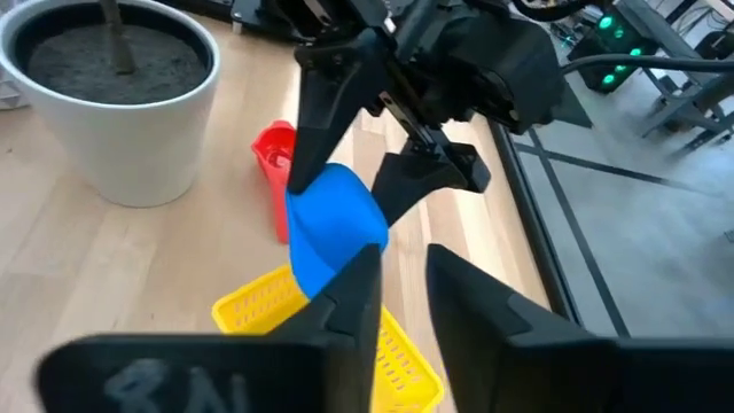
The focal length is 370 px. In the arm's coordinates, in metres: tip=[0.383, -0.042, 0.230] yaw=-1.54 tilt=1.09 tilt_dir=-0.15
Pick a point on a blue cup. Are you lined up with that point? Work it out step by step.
Blue cup: at (333, 230)
Where the gripper would land, going straight down: below the picture
Gap right in the picture ~ -0.009 m
Gap up in the picture ~ 0.054 m
Picture right, in the arm's axes = (cos(yaw), sin(yaw)) = (cos(-1.54), sin(-1.54)) = (0.031, -1.000)
Picture up, in the arm's axes = (-sin(yaw), cos(yaw)) = (1.000, 0.031)
Move = gap right * picture right + gap up * picture up = -0.009 * (0.031, -1.000) + 0.054 * (1.000, 0.031) = (0.054, 0.011) m
Target = tip + move = (0.383, -0.042) + (0.054, 0.011) = (0.437, -0.031) m
Distance to move = sqrt(0.054**2 + 0.011**2) = 0.055 m
Lined up (within 0.02 m)? 0.055 >= 0.02, so no
